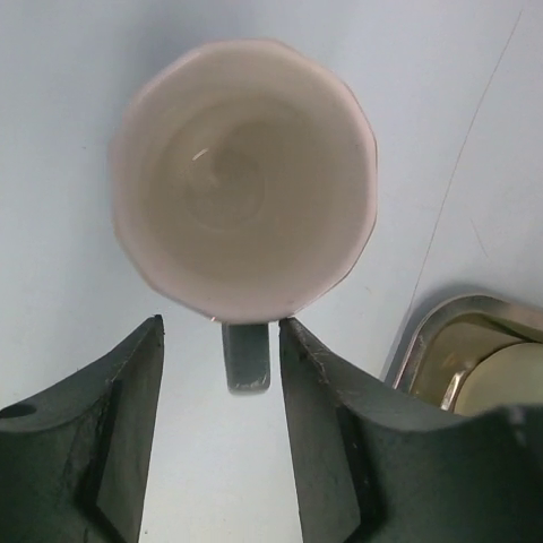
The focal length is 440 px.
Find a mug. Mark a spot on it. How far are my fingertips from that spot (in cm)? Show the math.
Where the fingertips would meet: at (220, 327), depth ≈ 14.9 cm
Mug: at (242, 152), depth ≈ 22.5 cm
Forward = object depth - fingertip depth = 22.5 - 14.9 = 7.6 cm
Right of the fingertips ≈ 1.1 cm
Down from the fingertips ≈ -8.0 cm
Total distance = sqrt(forward^2 + right^2 + down^2) = sqrt(7.6^2 + 1.1^2 + (-8.0)^2) = 11.1 cm
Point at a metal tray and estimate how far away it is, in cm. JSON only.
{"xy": [466, 328], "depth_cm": 26.0}
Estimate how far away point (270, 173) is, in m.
0.219
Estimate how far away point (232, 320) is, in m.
0.140
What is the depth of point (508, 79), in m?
0.238
